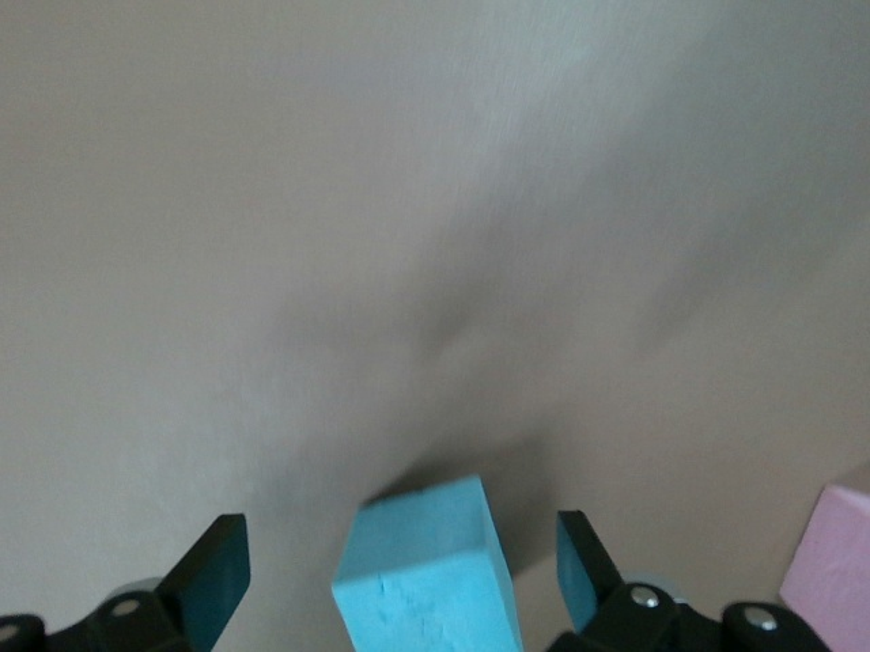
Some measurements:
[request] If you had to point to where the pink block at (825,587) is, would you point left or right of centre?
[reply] right
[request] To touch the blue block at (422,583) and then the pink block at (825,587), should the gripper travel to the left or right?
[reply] right
